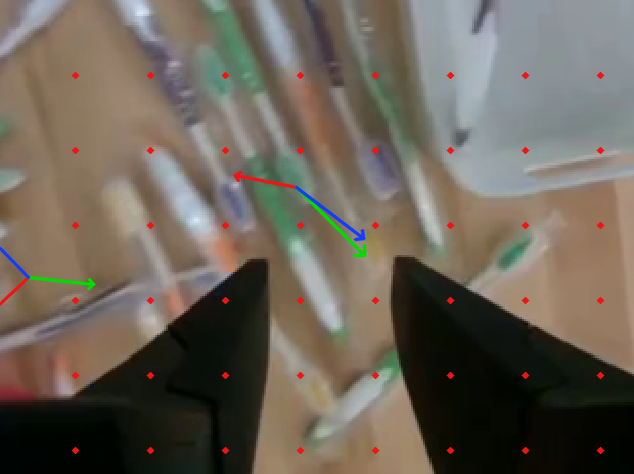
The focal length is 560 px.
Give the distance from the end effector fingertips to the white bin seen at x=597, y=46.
Approximately 25.6 centimeters.

